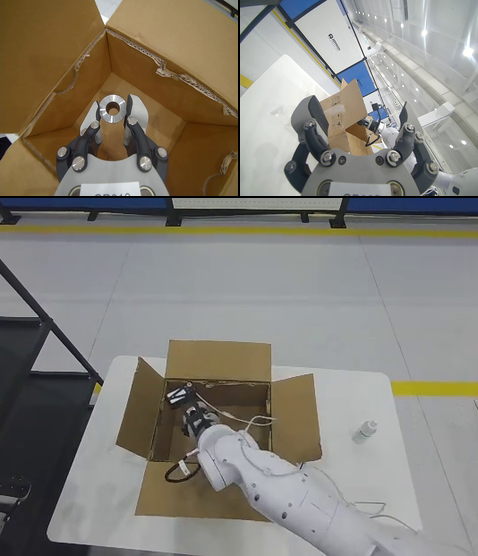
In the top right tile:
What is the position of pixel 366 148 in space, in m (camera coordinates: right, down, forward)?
(0.028, 0.260, 0.454)

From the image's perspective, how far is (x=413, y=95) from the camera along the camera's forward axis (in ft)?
21.58

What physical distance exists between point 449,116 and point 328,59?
20.001ft

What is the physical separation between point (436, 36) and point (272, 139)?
241.30 inches

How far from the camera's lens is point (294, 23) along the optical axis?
1.70 meters

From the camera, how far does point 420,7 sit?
3.70 m

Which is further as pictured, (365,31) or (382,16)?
(365,31)

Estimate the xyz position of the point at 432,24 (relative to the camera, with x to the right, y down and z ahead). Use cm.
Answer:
(331.6, -343.5, 375.9)

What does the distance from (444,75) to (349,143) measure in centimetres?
627.2

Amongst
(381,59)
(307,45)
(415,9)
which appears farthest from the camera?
(381,59)

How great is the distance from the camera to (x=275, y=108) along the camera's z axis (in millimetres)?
293

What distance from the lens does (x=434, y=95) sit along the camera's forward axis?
5.09m

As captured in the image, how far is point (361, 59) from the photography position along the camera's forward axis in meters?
2.59

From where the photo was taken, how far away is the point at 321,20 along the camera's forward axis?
5.839ft

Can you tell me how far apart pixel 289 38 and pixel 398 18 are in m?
6.18

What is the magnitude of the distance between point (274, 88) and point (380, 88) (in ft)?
23.49

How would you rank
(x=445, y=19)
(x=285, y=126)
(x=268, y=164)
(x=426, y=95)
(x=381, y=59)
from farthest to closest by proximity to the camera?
(x=381, y=59) > (x=426, y=95) > (x=445, y=19) > (x=285, y=126) > (x=268, y=164)

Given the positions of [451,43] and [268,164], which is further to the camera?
[451,43]

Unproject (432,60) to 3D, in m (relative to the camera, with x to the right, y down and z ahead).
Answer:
(3.951, -2.068, 4.674)

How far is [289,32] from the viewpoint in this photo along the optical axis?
1619 mm

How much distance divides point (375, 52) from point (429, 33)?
397.6cm

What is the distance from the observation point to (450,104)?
411.5cm

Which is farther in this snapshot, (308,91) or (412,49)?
(412,49)
